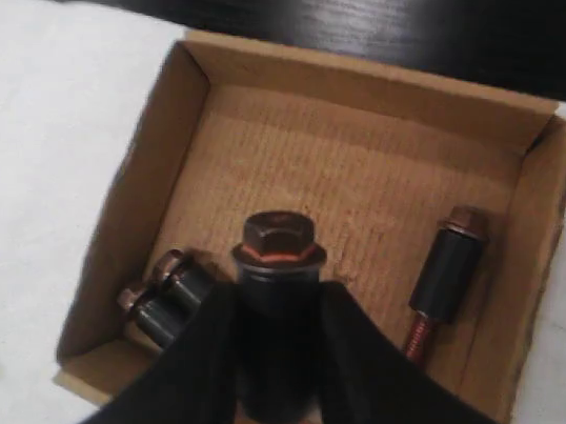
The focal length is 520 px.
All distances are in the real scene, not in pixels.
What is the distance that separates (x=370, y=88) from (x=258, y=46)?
0.049 m

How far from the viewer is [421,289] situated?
20.5 centimetres

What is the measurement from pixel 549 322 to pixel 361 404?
163 mm

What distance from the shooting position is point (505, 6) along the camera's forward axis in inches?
9.00

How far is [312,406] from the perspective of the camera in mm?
114

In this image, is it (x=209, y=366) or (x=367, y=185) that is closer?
(x=209, y=366)

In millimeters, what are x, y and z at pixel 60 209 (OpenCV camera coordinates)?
(-112, -1, 263)

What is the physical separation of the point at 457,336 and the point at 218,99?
0.151 m

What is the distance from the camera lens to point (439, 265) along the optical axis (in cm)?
20.2

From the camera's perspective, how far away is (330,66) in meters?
0.201

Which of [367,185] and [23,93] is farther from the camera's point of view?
[23,93]

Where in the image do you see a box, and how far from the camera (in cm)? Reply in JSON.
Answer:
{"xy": [140, 169], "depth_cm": 22.9}

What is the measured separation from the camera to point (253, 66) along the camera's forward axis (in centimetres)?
22.3

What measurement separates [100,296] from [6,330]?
0.069 meters

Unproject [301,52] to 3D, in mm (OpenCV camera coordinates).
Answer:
(7, -64, 205)

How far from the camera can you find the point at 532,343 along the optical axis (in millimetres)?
208

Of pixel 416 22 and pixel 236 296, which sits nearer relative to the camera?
pixel 236 296

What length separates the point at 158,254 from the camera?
0.248 metres

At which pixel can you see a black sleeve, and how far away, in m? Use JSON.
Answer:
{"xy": [277, 310], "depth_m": 0.105}
